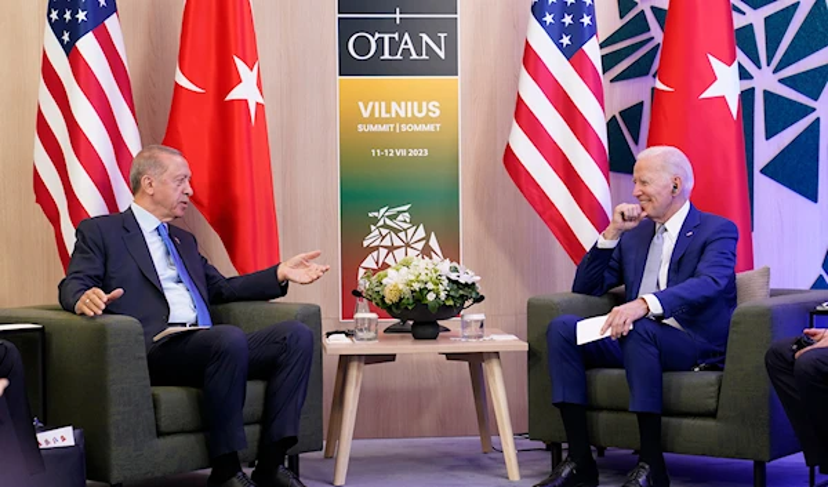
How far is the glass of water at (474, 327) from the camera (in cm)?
452.0
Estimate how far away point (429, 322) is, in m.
4.508
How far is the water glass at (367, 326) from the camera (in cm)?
450.8
